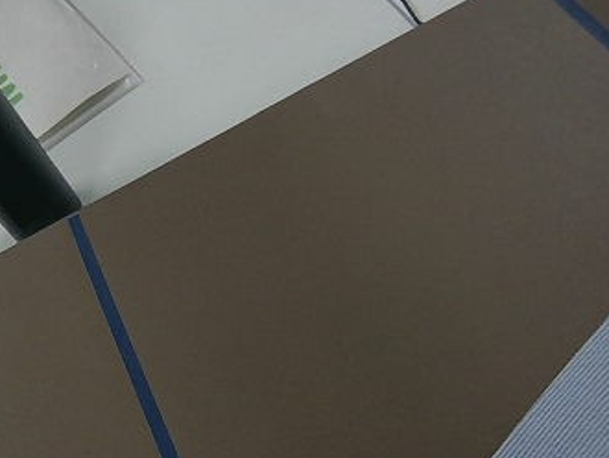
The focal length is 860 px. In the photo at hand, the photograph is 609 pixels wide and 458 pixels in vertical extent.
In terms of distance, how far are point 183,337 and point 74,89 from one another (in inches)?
15.73

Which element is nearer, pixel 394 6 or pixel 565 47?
pixel 565 47

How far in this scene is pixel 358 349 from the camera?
0.55m

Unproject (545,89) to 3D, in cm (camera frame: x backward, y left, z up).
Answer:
(-63.2, -16.6, 9.6)

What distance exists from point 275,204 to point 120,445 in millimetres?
204

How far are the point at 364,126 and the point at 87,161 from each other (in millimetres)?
311

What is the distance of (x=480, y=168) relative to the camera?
0.61 metres

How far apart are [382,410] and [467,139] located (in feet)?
0.68

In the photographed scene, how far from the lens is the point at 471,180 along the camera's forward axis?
0.60 metres

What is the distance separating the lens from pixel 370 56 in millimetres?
683

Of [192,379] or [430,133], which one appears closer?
[192,379]

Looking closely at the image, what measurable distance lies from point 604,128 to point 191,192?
0.29m

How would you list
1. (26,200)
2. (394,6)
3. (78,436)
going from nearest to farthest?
(78,436) → (26,200) → (394,6)

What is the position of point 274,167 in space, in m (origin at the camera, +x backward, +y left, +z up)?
(-0.643, 0.023, 0.046)

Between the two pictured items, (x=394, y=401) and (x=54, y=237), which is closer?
(x=394, y=401)

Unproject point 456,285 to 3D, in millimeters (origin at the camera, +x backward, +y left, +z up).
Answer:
(-561, -96, -36)

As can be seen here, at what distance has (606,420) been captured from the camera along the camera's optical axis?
49.5 cm

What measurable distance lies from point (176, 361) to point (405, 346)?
0.495 ft

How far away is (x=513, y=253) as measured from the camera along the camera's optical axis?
566 millimetres

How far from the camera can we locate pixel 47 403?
569mm

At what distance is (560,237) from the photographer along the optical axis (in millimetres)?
567

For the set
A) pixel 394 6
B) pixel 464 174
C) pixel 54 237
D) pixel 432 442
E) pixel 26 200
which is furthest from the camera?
pixel 394 6

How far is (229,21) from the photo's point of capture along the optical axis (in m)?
0.89
